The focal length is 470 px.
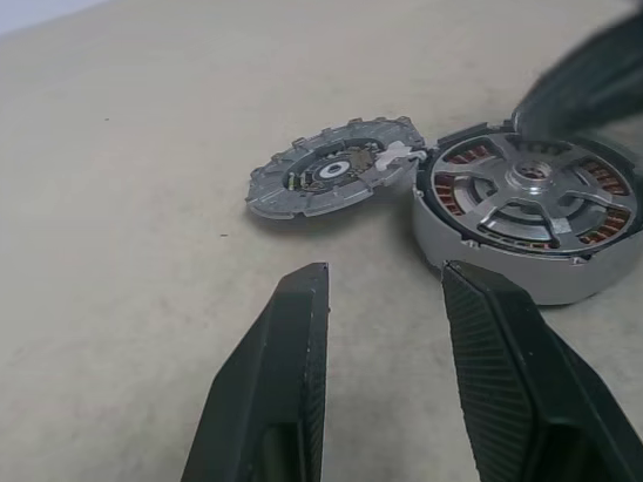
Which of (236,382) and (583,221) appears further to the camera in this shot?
(583,221)

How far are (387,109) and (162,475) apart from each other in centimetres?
23.3

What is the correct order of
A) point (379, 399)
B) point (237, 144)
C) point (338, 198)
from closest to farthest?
point (379, 399)
point (338, 198)
point (237, 144)

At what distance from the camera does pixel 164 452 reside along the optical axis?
14.5 cm

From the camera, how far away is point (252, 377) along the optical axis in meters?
0.067

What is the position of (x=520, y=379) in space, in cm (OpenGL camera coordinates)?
(2.8, -1.9, -6.4)

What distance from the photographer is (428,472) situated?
0.406 feet

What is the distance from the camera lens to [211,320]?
0.182 m

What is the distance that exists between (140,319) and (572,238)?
16.7 cm

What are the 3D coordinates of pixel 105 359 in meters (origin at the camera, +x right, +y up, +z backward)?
(-0.081, -0.044, -0.175)

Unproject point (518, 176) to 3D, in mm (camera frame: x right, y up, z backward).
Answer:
(81, 27, -188)

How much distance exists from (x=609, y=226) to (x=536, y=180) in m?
0.032

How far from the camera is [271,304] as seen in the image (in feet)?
0.263

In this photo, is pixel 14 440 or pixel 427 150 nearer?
pixel 14 440

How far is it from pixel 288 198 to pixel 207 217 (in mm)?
50

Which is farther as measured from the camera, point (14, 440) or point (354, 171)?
point (354, 171)

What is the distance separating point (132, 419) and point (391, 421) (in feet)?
0.279

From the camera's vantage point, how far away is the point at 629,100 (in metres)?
0.148

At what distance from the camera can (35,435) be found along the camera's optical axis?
0.507ft

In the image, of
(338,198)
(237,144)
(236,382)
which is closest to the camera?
(236,382)

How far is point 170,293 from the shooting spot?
0.641 ft

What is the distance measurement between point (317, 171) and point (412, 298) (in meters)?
0.081

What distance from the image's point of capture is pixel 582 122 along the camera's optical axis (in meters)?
0.160
